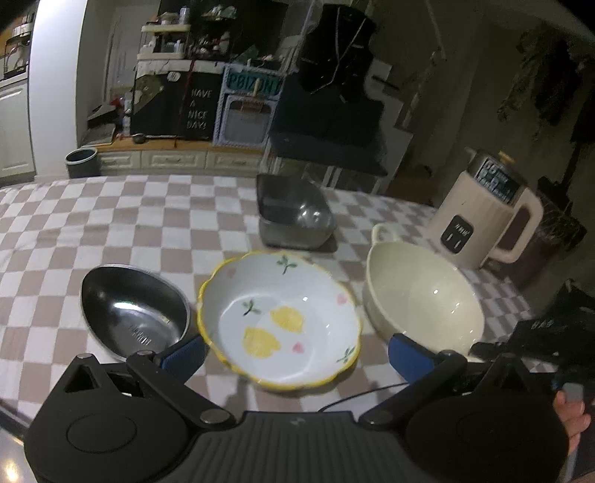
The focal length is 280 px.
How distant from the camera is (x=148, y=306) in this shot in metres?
0.221

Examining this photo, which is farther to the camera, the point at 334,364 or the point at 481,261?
the point at 481,261

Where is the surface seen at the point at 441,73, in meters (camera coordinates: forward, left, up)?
(1.537, -1.139, 1.555)

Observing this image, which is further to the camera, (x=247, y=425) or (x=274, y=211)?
(x=274, y=211)

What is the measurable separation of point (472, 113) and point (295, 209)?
250.5 centimetres

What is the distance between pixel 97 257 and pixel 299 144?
149.9 cm

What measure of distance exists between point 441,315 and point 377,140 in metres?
1.802

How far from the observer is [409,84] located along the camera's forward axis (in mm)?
1530

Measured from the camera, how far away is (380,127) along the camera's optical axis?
1.733 meters

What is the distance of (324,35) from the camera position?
45.87 inches

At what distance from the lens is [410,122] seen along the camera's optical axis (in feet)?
5.939

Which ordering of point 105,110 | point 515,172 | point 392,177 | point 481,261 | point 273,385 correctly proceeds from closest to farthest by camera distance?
1. point 273,385
2. point 515,172
3. point 481,261
4. point 105,110
5. point 392,177

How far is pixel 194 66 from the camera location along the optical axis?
3.997ft

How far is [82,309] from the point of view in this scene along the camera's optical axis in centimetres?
16.4

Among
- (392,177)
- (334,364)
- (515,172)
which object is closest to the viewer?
(334,364)

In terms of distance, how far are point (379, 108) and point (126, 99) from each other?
1691 millimetres

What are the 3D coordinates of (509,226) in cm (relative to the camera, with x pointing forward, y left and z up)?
(37.6, -37.1, 7.9)

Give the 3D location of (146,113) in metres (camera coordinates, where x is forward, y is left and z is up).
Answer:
(1.337, 0.934, 0.981)

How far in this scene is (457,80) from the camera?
5.356 feet

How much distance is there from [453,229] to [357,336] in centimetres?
32.1

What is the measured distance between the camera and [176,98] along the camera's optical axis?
1.328 meters

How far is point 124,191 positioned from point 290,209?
25.2 centimetres

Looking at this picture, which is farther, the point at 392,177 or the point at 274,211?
the point at 392,177
